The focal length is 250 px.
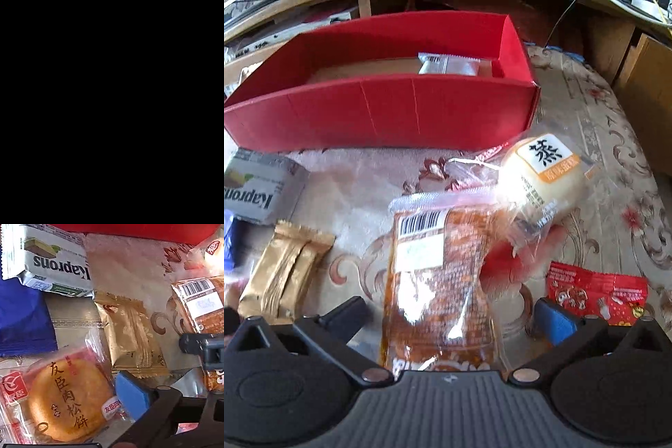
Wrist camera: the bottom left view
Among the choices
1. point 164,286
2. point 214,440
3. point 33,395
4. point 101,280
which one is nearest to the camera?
point 214,440

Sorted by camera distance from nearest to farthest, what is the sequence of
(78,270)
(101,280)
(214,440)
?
(214,440), (78,270), (101,280)

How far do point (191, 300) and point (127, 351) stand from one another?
0.095m

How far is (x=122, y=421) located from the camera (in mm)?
162

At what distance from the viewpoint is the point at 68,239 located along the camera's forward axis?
0.637 feet

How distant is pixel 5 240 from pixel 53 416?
0.127m

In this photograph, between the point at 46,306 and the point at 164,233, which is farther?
the point at 164,233

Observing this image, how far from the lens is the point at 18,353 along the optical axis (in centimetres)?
16.2

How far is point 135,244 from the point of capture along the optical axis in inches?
10.28

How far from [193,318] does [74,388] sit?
134 mm

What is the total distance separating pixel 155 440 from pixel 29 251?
0.142 metres

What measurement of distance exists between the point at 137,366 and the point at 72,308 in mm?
70

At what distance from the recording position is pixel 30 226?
0.544 feet

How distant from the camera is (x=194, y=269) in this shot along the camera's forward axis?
0.282 m

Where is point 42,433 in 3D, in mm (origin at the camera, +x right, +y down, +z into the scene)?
(-39, 59, 137)

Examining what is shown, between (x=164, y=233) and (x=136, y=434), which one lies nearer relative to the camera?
(x=136, y=434)

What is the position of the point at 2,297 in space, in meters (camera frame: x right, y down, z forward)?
(-0.078, -0.027, 0.164)

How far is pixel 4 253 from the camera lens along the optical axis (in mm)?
155

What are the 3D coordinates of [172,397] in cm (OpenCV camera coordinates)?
(2.6, 2.5, 9.9)

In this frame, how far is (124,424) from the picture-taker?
16.1 cm

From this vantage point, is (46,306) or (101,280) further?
(101,280)

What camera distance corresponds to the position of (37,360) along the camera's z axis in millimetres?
170

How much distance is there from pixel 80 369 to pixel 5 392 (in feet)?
0.168
